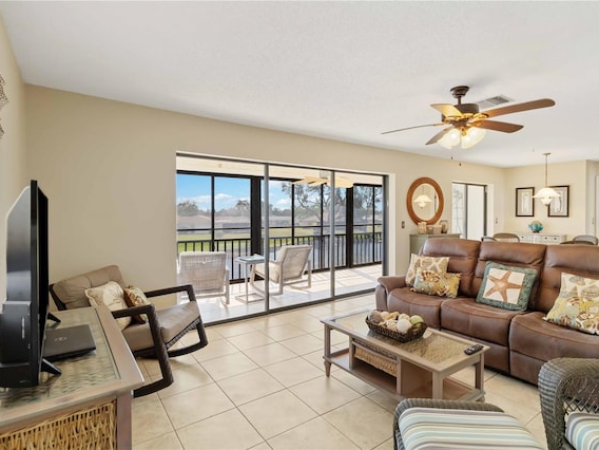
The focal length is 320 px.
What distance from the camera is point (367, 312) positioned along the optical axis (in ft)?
9.60

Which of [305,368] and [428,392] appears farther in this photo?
[305,368]

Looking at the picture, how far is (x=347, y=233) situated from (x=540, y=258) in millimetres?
4127

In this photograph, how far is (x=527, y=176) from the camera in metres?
7.64

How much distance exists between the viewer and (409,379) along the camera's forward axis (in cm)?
214

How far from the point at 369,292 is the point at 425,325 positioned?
3291 millimetres

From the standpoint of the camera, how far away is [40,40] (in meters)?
2.15

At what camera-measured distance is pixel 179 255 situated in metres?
3.99

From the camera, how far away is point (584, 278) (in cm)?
260

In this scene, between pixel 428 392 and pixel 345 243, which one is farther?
pixel 345 243

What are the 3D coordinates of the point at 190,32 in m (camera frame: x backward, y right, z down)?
(-2.05, -0.70, -1.23)

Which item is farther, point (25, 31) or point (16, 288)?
point (25, 31)

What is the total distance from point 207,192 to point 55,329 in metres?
2.72

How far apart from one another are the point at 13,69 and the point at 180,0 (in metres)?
1.52

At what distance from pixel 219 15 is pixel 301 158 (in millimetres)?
2753

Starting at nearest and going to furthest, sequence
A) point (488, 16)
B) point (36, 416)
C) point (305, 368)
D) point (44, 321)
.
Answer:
point (36, 416) → point (44, 321) → point (488, 16) → point (305, 368)

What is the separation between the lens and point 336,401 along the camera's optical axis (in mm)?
2317

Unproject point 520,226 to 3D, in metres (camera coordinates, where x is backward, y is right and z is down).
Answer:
(-7.79, 5.36, 0.04)

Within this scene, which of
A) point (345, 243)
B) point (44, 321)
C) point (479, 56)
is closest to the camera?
point (44, 321)

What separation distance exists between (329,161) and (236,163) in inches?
57.3

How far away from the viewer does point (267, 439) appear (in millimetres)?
1929

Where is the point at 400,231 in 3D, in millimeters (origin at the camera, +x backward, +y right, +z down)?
(-5823, 1830, 125)

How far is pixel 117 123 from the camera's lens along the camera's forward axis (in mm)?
3247
